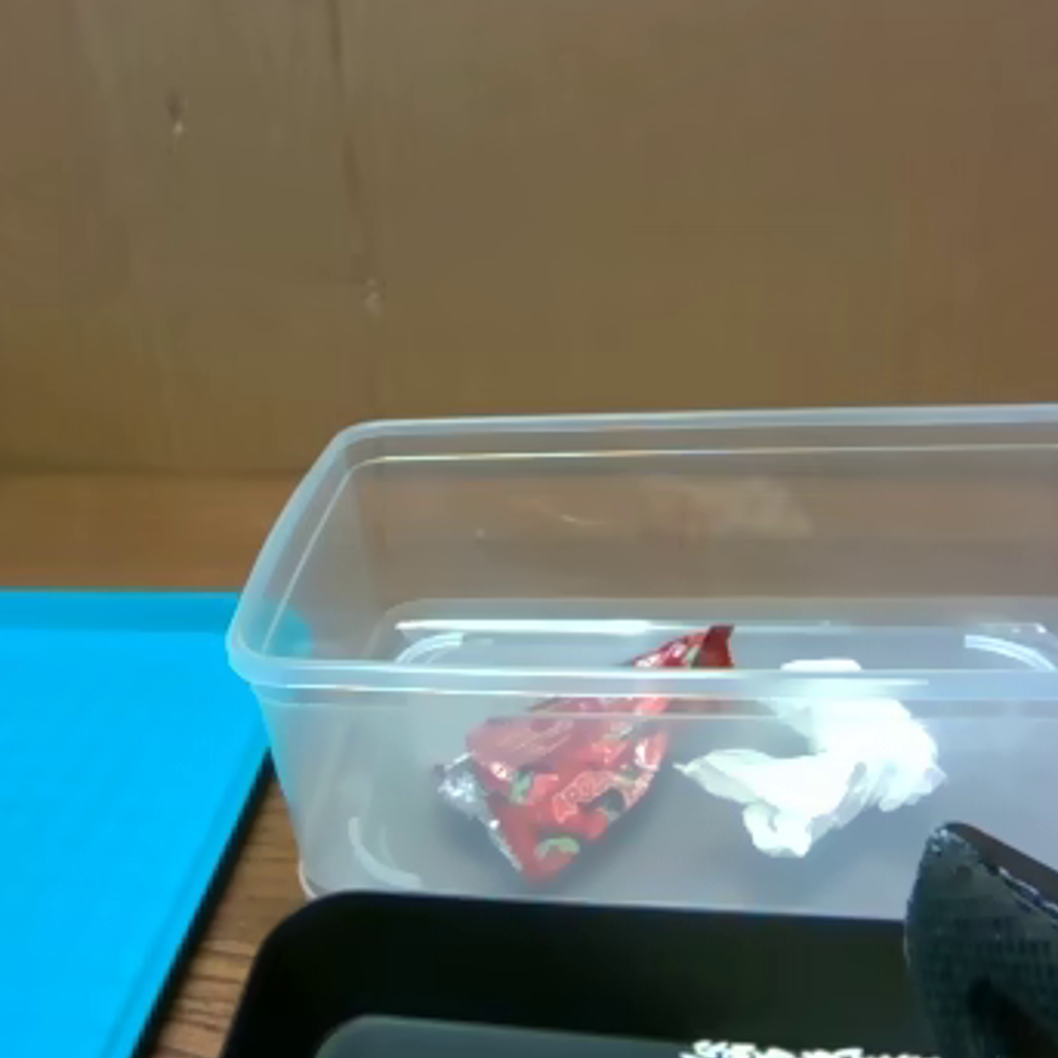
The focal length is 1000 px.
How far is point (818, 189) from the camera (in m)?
0.54
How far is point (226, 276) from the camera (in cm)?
61.8
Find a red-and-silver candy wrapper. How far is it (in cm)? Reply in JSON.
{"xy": [553, 772], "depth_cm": 28.0}
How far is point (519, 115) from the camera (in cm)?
54.8
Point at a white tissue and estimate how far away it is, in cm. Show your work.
Position in the image: (800, 794)
Endpoints: (739, 801), (912, 719)
Apparent span = √((912 − 739)² + (801 − 719)²) = 191 px
True span ≈ 5.1 cm
Depth = focal length × true span ÷ apparent span = 1000 × 5.1 ÷ 191 = 26.7 cm
